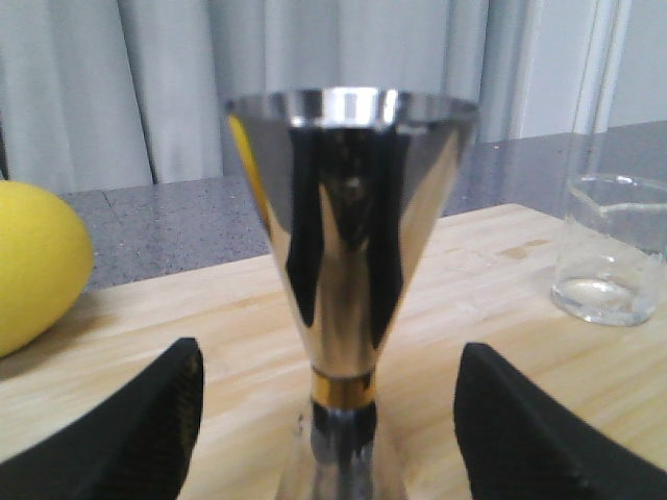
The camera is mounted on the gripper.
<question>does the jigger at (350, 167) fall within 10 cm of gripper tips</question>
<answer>Yep.</answer>
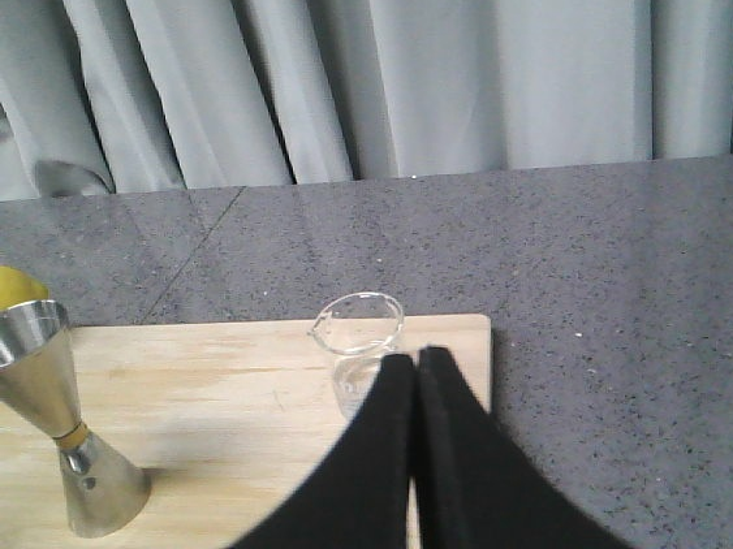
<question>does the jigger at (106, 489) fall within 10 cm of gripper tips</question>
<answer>Nope.</answer>
